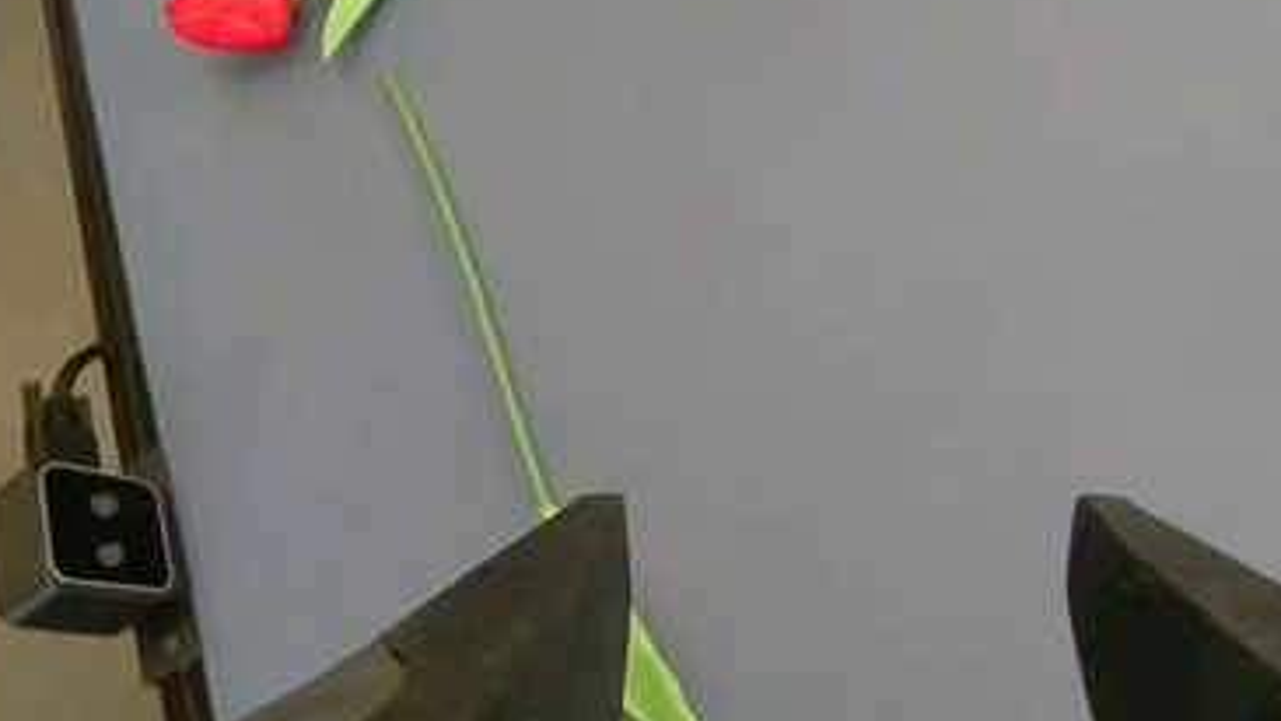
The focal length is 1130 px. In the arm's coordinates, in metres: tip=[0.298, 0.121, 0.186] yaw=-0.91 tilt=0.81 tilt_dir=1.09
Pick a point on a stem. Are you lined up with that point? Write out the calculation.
Stem: pixel (411, 124)
Where the gripper would land, going straight down: (1112, 687)
Gap right in the image ≈ -0.224 m
Gap up in the image ≈ 0.205 m
Image right, in the arm's axes = (cos(yaw), sin(yaw)) = (cos(-0.91), sin(-0.91)) = (0.614, -0.790)
Image up, in the arm's axes = (-sin(yaw), cos(yaw)) = (0.790, 0.614)
Move = gap right × image right + gap up × image up = -0.224 × (0.614, -0.790) + 0.205 × (0.790, 0.614) = (0.024, 0.303) m
New position = tip + move = (0.298, 0.121) + (0.024, 0.303) = (0.322, 0.424) m
Distance to move = √(0.024² + 0.303²) = 0.304 m
Lined up (within 0.02 m)? 0.304 ≥ 0.02, so no
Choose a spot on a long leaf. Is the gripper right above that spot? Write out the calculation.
Long leaf: pixel (659, 712)
Where the gripper would land, going straight down: (1112, 687)
Gap right in the image ≈ -0.116 m
Gap up in the image ≈ -0.004 m
Image right, in the arm's axes = (cos(yaw), sin(yaw)) = (cos(-0.91), sin(-0.91)) = (0.614, -0.790)
Image up, in the arm's axes = (-sin(yaw), cos(yaw)) = (0.790, 0.614)
Move = gap right × image right + gap up × image up = -0.116 × (0.614, -0.790) + (-0.004) × (0.790, 0.614) = (-0.074, 0.089) m
New position = tip + move = (0.298, 0.121) + (-0.074, 0.089) = (0.224, 0.210) m
Distance to move = √((-0.074)² + 0.089²) = 0.116 m
Lined up (within 0.02 m)? 0.116 ≥ 0.02, so no
